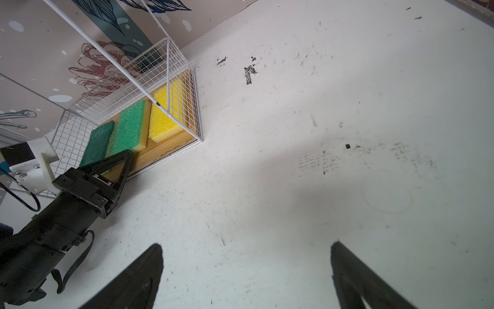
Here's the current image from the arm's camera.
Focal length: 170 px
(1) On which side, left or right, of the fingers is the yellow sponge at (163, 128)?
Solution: I'd say left.
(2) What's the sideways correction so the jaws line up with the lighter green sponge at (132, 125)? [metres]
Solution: Just about 0.227 meters to the left.
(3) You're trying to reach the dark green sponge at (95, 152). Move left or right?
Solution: Should be left.
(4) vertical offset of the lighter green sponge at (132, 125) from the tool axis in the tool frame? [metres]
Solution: It's 0.025 meters down.
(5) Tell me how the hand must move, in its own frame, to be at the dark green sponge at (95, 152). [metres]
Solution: Move 0.315 meters to the left, 0.078 meters down and 0.267 meters forward.
